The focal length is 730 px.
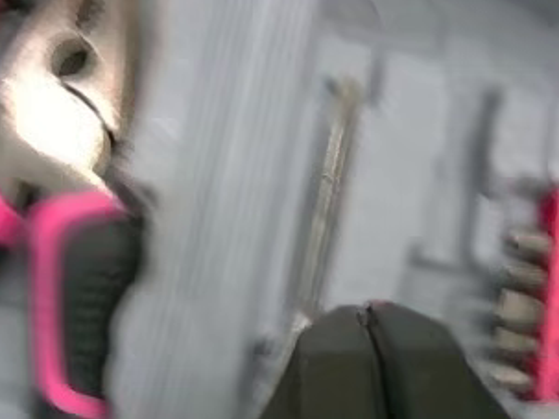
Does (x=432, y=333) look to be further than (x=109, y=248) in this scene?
No

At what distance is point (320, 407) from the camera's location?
0.068 metres

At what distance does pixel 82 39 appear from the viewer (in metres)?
0.157

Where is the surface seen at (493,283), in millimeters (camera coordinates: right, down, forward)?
(46, 16, 153)

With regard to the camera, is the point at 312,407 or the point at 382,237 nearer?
the point at 312,407

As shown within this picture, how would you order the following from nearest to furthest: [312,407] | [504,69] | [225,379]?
[312,407]
[225,379]
[504,69]

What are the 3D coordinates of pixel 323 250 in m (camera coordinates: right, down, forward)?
(0.009, 0.009, 0.151)

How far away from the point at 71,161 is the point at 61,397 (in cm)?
4.7

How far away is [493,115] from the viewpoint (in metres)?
0.162

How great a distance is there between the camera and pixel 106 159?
15.0 cm

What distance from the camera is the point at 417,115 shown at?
15.7 cm

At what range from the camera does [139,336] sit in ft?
0.468

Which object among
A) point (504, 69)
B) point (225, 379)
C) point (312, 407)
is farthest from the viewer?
point (504, 69)

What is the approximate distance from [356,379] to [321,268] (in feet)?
0.255

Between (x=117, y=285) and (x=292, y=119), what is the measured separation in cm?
5.0

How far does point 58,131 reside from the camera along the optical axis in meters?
0.149

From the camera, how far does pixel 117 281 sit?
0.141 metres

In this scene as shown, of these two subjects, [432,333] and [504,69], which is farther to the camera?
[504,69]

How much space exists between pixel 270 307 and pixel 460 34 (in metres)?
0.077

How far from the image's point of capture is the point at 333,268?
5.89 inches

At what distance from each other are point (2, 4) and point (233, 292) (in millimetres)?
80

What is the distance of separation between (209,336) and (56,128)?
0.052m

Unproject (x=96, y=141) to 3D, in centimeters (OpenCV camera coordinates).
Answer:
(-3.7, -1.4, 14.9)
